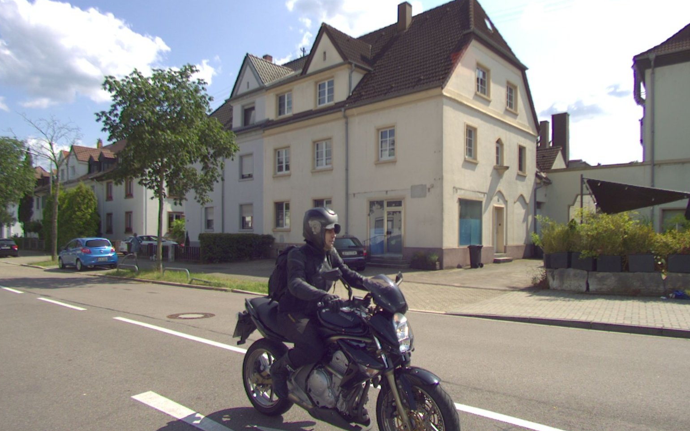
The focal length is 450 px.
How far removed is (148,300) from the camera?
10.8m

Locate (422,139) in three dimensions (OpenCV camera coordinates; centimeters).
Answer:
(324, -309, 1873)

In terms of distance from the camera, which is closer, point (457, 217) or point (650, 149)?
point (457, 217)

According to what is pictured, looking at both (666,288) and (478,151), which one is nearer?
(666,288)

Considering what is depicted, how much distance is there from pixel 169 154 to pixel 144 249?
18.7m

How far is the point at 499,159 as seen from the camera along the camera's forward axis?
73.8 feet

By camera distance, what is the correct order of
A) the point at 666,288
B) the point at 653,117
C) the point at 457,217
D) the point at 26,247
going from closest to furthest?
the point at 666,288
the point at 457,217
the point at 653,117
the point at 26,247

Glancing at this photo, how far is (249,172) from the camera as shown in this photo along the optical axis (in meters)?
27.3

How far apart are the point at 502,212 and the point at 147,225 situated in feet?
94.6

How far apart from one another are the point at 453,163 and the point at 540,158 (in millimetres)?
13538

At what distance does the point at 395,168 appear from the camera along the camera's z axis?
64.4 feet

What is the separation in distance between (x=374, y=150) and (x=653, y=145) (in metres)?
15.2

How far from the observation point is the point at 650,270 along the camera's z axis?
1043 centimetres

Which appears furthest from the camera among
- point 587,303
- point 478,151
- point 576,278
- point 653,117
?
point 653,117

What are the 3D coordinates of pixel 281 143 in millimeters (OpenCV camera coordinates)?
(-3523, -3903, 25076)

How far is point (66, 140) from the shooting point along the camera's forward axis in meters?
24.4

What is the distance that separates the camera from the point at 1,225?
63.9 m

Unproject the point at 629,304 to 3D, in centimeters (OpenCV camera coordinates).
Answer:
(605, 184, 940)

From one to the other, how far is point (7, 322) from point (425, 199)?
1436 cm

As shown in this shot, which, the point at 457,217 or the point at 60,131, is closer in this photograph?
the point at 457,217

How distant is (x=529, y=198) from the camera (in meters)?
24.8

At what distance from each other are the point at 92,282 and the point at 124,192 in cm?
2667

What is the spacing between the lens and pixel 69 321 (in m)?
7.86
